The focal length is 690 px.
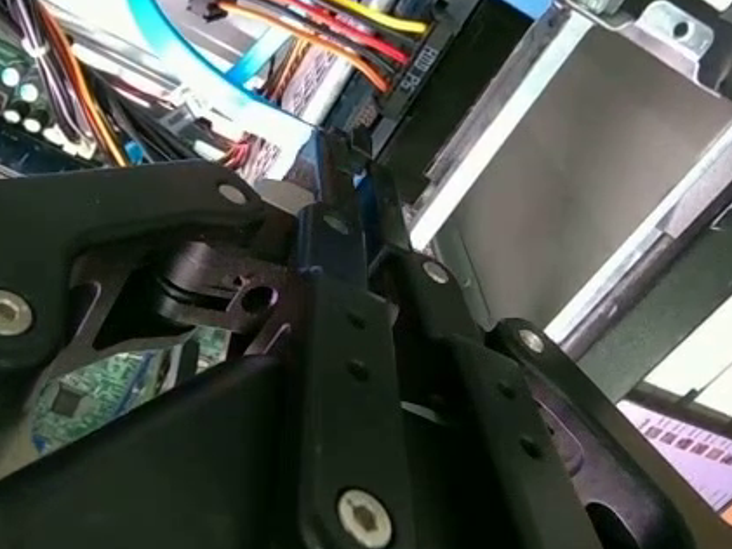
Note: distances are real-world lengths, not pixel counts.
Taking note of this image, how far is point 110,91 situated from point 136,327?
164 millimetres

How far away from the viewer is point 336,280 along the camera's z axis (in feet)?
0.341

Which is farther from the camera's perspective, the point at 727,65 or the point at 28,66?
the point at 28,66

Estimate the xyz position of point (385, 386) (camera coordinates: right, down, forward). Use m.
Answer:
(0.002, 0.014, 0.087)

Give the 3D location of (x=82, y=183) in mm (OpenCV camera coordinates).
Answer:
(-40, -13, 94)

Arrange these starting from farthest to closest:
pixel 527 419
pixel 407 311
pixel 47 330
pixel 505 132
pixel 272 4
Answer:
pixel 505 132
pixel 272 4
pixel 407 311
pixel 527 419
pixel 47 330

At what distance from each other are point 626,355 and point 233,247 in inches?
4.42

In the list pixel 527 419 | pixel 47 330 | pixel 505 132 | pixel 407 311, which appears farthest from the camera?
pixel 505 132

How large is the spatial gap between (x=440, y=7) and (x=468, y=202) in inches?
6.64

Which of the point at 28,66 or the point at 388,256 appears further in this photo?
the point at 28,66

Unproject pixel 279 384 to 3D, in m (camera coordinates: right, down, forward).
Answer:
(-0.011, 0.014, 0.089)

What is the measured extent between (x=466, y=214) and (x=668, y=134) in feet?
0.384

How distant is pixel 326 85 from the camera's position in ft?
0.536

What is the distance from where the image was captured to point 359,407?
0.266 ft

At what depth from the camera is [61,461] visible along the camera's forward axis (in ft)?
0.218

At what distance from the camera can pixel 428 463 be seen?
9.1 centimetres

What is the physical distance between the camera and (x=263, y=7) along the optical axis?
14.4 cm

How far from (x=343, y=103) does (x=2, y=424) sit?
11.6 cm

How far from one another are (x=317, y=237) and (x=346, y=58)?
5.4cm

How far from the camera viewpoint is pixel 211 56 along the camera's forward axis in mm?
297

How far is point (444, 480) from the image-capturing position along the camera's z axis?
0.293ft

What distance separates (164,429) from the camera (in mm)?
74

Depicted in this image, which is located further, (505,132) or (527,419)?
(505,132)
